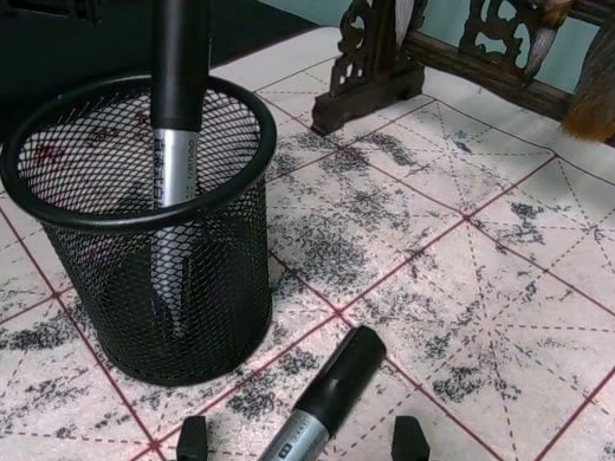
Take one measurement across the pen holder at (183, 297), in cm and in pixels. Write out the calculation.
Actual size ≈ 12.2 cm
Edge pixels: (131, 376), (139, 76)
Size in the image = √((139 - 131)² + (376 - 76)²) = 300 px
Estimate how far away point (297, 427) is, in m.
0.17
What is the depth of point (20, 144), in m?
0.15
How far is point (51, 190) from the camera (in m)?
0.17
